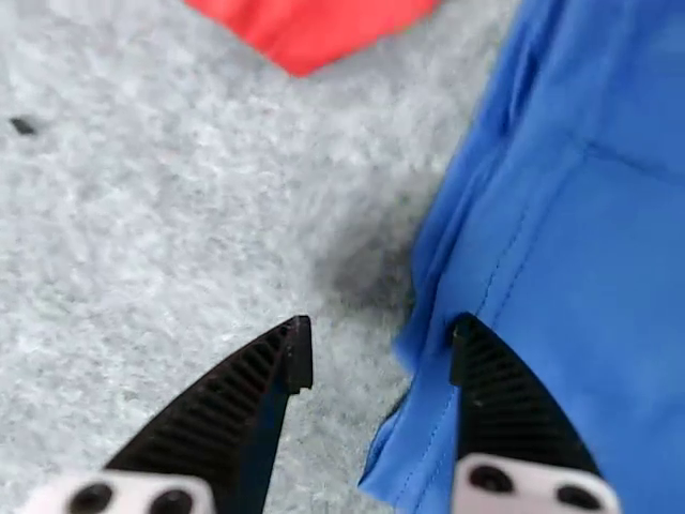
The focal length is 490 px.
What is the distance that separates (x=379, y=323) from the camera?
5.47 inches

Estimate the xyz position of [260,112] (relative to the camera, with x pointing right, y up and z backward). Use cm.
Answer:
(-1.6, 3.1, -11.1)

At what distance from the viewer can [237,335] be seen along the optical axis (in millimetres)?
140

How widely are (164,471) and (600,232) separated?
4.36 inches

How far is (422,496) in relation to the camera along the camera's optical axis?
0.155 metres

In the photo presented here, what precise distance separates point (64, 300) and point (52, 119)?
50mm

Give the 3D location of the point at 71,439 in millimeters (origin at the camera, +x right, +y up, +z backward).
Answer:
(-85, -62, -161)

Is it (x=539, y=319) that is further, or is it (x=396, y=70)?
(x=539, y=319)

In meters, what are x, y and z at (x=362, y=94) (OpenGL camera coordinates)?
(0.007, 0.035, -0.109)

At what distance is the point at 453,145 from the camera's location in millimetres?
115

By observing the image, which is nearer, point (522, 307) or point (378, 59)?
point (378, 59)

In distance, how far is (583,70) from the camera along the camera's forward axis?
102 millimetres

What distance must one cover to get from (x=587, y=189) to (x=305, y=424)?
0.107 m

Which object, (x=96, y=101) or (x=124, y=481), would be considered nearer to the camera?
(x=124, y=481)

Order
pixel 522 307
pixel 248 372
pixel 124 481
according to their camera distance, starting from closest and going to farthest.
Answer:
pixel 124 481
pixel 248 372
pixel 522 307

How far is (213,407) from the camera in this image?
93 millimetres

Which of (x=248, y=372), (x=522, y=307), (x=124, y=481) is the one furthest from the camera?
(x=522, y=307)

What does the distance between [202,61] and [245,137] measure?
0.060 feet

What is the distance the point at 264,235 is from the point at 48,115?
56 mm

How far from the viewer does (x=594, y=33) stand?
0.098 m

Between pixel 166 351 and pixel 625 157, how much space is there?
0.427 ft

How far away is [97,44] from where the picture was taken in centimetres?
10.3

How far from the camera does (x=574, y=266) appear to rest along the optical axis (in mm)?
125
